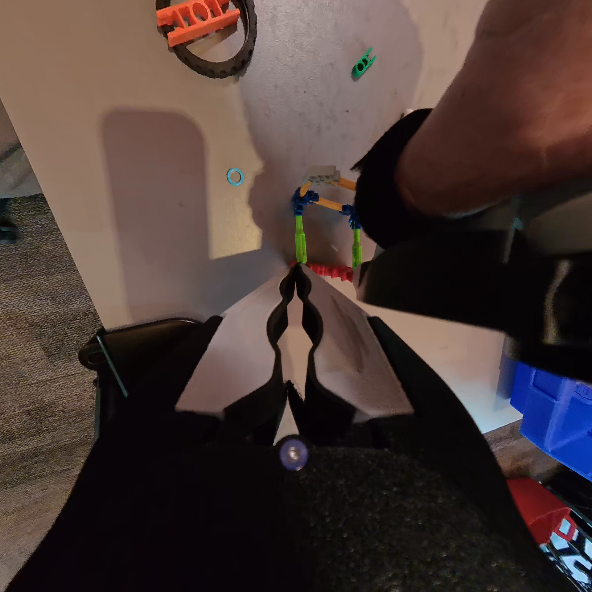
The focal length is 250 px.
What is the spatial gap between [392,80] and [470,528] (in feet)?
0.672

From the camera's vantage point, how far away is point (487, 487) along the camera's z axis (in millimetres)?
50

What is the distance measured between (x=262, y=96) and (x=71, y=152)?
10.2cm

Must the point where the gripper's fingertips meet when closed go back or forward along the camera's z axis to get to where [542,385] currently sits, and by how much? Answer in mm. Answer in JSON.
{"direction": "forward", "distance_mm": 80}

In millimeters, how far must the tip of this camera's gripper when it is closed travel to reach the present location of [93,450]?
118

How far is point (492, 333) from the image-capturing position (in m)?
0.248

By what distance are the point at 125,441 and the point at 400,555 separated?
0.193 feet

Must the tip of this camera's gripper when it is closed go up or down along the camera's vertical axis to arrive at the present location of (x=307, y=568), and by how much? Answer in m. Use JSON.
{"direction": "down", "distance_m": 0.057}

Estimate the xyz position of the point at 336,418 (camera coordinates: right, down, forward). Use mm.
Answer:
(11, 35, 70)

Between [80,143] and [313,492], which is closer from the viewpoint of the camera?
[313,492]

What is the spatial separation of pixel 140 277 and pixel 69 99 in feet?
0.292

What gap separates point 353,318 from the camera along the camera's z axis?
0.095 metres

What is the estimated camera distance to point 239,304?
10.3 cm

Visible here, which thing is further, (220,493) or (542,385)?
(542,385)

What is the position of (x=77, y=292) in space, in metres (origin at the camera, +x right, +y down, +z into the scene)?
(-0.673, -0.011, 0.765)

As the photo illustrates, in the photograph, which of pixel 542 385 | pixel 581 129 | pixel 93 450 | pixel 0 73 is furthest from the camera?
pixel 542 385

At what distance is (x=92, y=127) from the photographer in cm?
12.3

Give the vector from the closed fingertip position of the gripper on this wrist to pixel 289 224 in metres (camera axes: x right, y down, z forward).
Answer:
(-0.005, -0.032, 0.011)

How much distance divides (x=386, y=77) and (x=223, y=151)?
0.356ft

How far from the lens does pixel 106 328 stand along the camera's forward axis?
153 millimetres

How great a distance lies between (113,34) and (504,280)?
0.599 feet

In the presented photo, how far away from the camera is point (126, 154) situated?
130mm

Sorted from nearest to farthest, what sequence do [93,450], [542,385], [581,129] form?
[581,129]
[93,450]
[542,385]

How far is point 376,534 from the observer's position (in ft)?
0.135

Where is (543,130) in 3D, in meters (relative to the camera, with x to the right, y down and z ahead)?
(0.036, -0.024, 0.036)

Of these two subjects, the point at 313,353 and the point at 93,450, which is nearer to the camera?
the point at 93,450

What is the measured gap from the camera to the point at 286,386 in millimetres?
204
